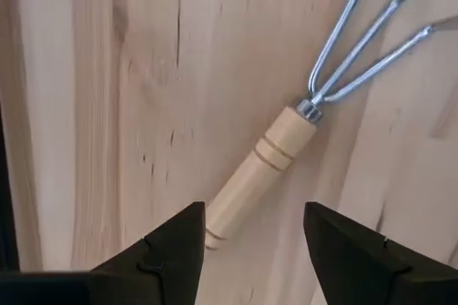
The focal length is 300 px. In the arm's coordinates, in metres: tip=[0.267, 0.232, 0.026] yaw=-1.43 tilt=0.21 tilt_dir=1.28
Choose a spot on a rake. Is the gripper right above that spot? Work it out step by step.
Rake: at (273, 159)
Spot straight below the gripper: (263, 193)
Error right in the picture: about 0.004 m
Error up in the picture: about 0.017 m
Picture right, in the arm's axes = (cos(yaw), sin(yaw)) = (cos(-1.43), sin(-1.43)) = (0.140, -0.990)
Picture up, in the arm's axes = (-sin(yaw), cos(yaw)) = (0.990, 0.140)
Move = error right * picture right + error up * picture up = 0.004 * (0.140, -0.990) + 0.017 * (0.990, 0.140) = (0.017, -0.002) m
Target = tip + move = (0.267, 0.232) + (0.017, -0.002) = (0.284, 0.230) m
Length of the move = sqrt(0.017^2 + (-0.002)^2) = 0.017 m
Lined up (within 0.02 m)? 0.017 < 0.02, so yes
